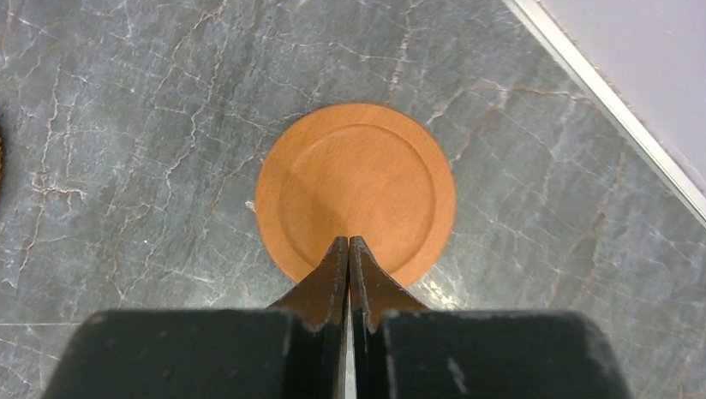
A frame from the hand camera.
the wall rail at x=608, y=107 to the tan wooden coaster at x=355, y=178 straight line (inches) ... 5
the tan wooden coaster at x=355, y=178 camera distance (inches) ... 7
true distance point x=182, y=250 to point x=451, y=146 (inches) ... 5
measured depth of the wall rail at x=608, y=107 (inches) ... 7
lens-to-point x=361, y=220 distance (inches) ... 7
